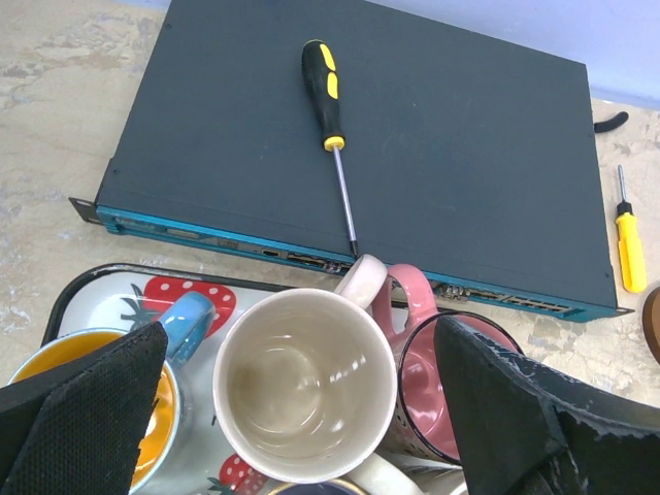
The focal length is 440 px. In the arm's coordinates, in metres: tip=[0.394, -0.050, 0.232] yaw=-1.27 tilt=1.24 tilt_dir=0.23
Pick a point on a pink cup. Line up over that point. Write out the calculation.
Pink cup: pixel (418, 437)
Spot straight below the gripper: (259, 389)
Gap right in the picture ≈ 0.076 m
Gap up in the picture ≈ -0.034 m
Picture right, in the arm's axes = (cos(yaw), sin(yaw)) = (cos(-1.27), sin(-1.27)) = (0.296, -0.955)
Picture up, in the arm's axes = (-sin(yaw), cos(yaw)) = (0.955, 0.296)
Move = gap right · picture right + gap up · picture up = 0.076 · (0.296, -0.955) + (-0.034) · (0.955, 0.296) = (-0.010, -0.083) m
New position = tip + move = (0.394, -0.050) + (-0.010, -0.083) = (0.384, -0.133) m
Length of the move = √((-0.010)² + (-0.083)²) = 0.084 m
Already lined up (within 0.02 m)? 0.084 ≥ 0.02, so no
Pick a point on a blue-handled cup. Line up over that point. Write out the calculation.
Blue-handled cup: pixel (187, 319)
Spot straight below the gripper: (259, 389)
Gap right in the picture ≈ -0.050 m
Gap up in the picture ≈ 0.029 m
Picture right, in the arm's axes = (cos(yaw), sin(yaw)) = (cos(-1.27), sin(-1.27)) = (0.296, -0.955)
Picture up, in the arm's axes = (-sin(yaw), cos(yaw)) = (0.955, 0.296)
Move = gap right · picture right + gap up · picture up = -0.050 · (0.296, -0.955) + 0.029 · (0.955, 0.296) = (0.013, 0.056) m
New position = tip + move = (0.394, -0.050) + (0.013, 0.056) = (0.407, 0.006) m
Length of the move = √(0.013² + 0.056²) = 0.057 m
Already lined up (within 0.02 m)? 0.057 ≥ 0.02, so no
